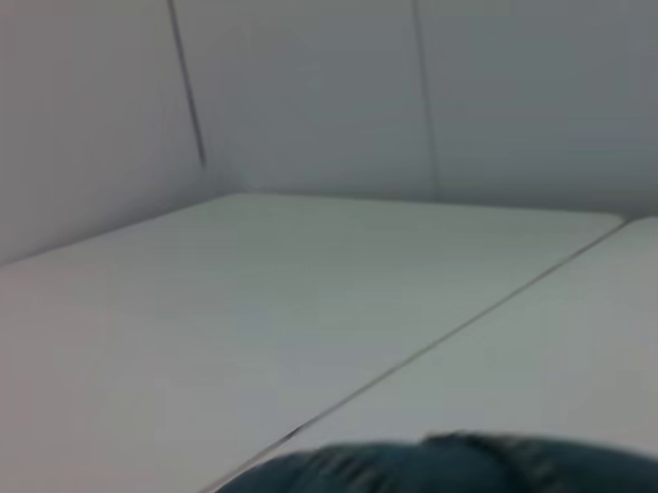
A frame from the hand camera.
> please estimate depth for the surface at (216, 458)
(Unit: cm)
About 41.5 cm
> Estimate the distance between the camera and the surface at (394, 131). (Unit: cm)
About 92.5 cm
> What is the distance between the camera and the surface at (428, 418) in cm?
About 42.2 cm
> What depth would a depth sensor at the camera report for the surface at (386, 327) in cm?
About 55.4 cm
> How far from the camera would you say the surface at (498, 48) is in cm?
About 81.3 cm
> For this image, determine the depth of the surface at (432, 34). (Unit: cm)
About 85.8 cm
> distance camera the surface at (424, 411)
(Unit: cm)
About 43.0 cm
